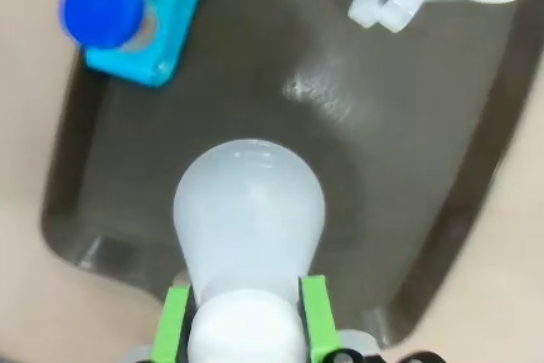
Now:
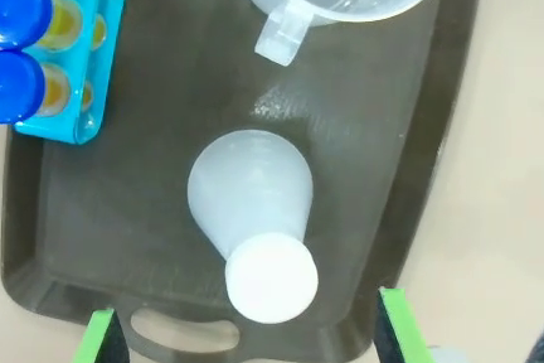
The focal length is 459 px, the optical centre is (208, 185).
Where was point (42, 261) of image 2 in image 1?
[85, 210]
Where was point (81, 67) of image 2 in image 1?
[170, 6]
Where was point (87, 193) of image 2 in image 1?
[146, 143]
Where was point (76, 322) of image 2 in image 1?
[110, 277]
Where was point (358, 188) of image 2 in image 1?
[422, 173]
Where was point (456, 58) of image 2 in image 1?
[533, 58]
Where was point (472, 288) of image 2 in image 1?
[510, 290]
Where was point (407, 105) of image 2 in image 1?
[479, 97]
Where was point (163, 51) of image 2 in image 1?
[247, 5]
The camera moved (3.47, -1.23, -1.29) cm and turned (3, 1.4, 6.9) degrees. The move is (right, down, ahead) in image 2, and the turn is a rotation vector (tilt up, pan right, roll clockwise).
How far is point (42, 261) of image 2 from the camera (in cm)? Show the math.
Match in image 1: (85, 210)
Lens distortion: too large to triangulate
Estimated depth ≈ 33.7 cm
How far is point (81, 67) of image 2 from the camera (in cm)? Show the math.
Match in image 1: (170, 6)
Lens distortion: too large to triangulate
Estimated depth ≈ 23.9 cm
